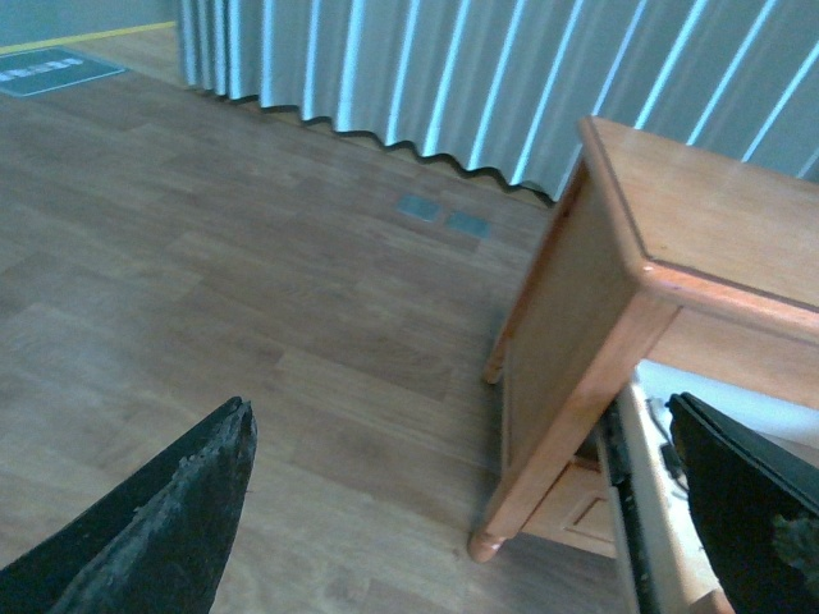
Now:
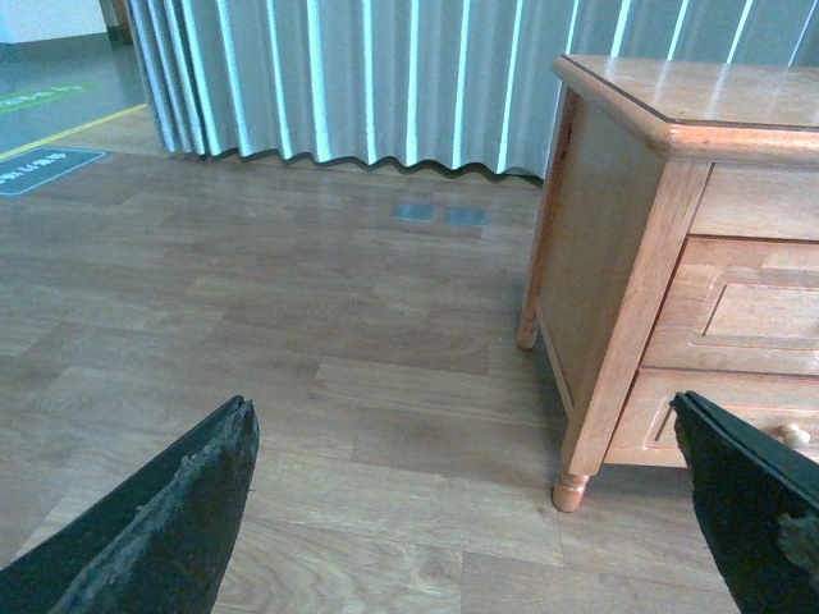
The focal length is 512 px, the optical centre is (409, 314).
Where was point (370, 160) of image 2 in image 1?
[388, 141]
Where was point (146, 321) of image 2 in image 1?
[123, 269]
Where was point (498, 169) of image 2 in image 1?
[512, 180]
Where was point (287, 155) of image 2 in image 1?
[306, 116]
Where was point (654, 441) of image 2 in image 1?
[572, 525]
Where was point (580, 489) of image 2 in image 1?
[495, 546]
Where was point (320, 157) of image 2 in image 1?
[339, 127]
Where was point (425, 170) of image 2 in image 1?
[440, 163]
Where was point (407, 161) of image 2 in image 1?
[424, 151]
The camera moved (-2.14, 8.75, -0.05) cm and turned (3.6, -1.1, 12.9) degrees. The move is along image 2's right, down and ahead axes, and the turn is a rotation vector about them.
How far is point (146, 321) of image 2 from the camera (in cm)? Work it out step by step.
Same point in image 1: (123, 269)
Lens distortion: small
Corrected for the turn = (123, 269) rotated by (-3.6, 1.1, -12.9) degrees = (136, 364)
Disparity in y = 364 - 321 = 43 px
Pixels from centre = 364 - 314 = 50 px
Depth = (focal length * move down - pixels from centre * move ahead) / disparity = (512 * 8.75 - 50 * (-0.05)) / 43 = (4480 - (-2.5)) / 43 = 4482.5 / 43 = 104.2 cm
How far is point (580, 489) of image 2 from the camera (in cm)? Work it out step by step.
Same point in image 1: (495, 546)
Lens distortion: small
Corrected for the turn = (495, 546) rotated by (-3.6, 1.1, -12.9) degrees = (563, 559)
Disparity in y = 559 - 489 = 70 px
Pixels from centre = 559 - 314 = 245 px
Depth = (focal length * move down - pixels from centre * move ahead) / disparity = (512 * 8.75 - 245 * (-0.05)) / 70 = (4480 - (-12.25)) / 70 = 4492.25 / 70 = 64.2 cm
